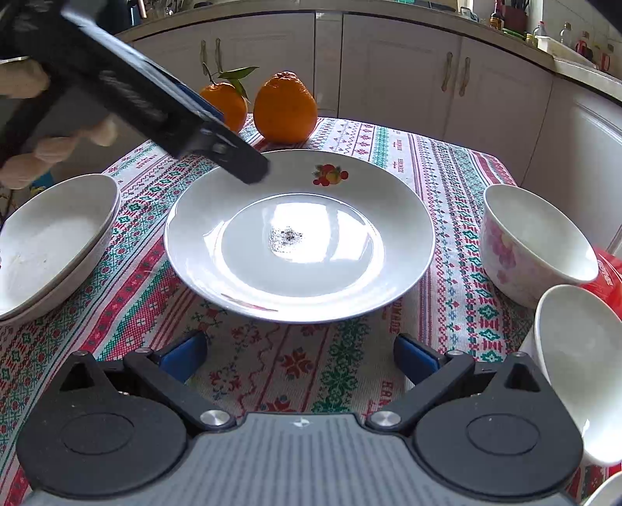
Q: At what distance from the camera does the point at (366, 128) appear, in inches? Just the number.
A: 15.8
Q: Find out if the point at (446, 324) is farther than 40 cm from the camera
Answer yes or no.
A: No
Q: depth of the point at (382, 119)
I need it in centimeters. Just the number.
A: 86.5
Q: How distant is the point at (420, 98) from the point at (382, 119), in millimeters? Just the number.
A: 154
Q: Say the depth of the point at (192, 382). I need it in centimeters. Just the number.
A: 13.5
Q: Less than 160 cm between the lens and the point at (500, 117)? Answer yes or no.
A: Yes
